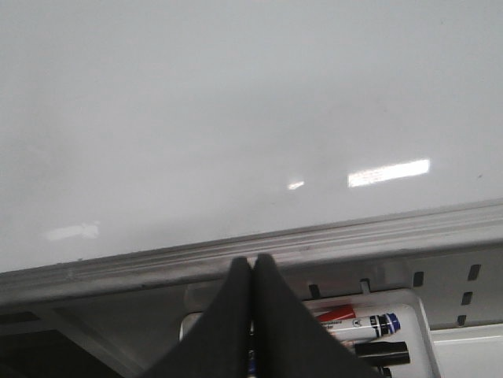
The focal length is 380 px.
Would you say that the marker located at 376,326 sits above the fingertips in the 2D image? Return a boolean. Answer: false
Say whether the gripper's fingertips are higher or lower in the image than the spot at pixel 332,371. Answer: higher
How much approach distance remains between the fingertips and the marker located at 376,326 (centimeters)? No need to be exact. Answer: 14 cm
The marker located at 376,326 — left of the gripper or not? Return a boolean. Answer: false
